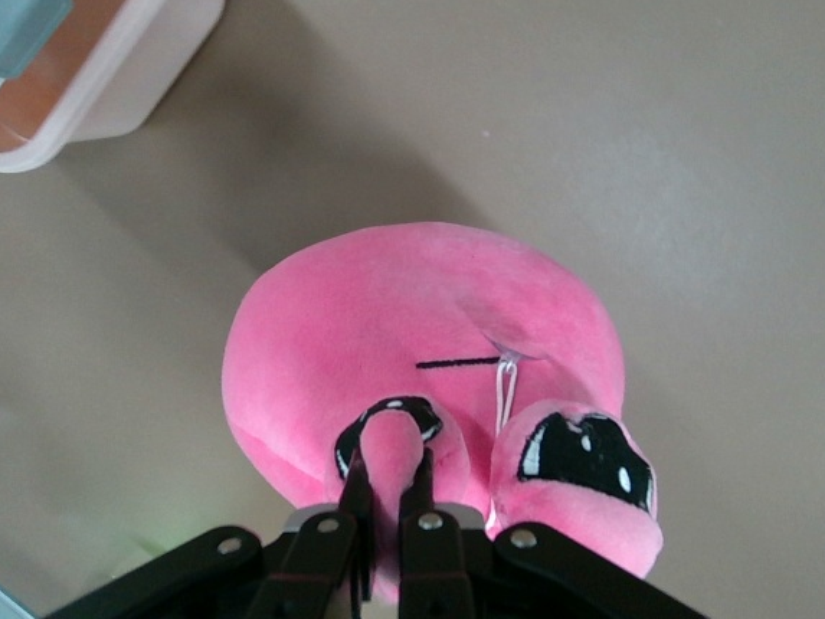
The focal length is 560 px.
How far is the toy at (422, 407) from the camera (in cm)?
24.2
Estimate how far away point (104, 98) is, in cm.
39.9
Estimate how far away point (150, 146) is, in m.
0.517
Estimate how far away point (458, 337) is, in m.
0.229
